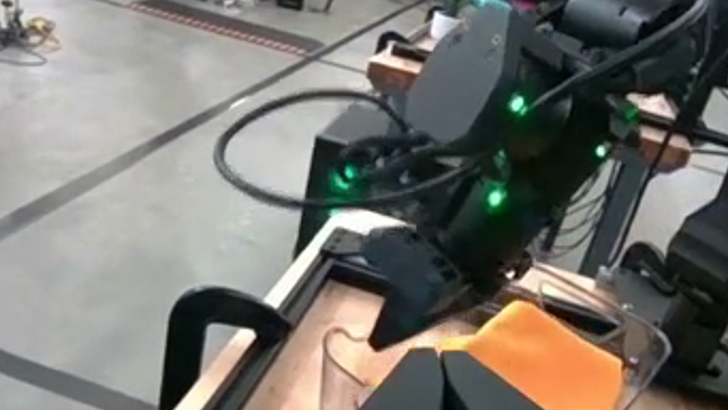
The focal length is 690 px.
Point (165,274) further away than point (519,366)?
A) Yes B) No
A
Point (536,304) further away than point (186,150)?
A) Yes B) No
B
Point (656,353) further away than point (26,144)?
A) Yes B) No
B
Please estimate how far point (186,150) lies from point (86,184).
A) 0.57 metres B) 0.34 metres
A
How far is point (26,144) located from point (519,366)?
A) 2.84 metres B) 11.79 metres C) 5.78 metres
A
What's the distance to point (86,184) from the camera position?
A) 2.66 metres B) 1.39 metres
A
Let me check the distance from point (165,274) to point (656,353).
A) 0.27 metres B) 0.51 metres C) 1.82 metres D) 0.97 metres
C
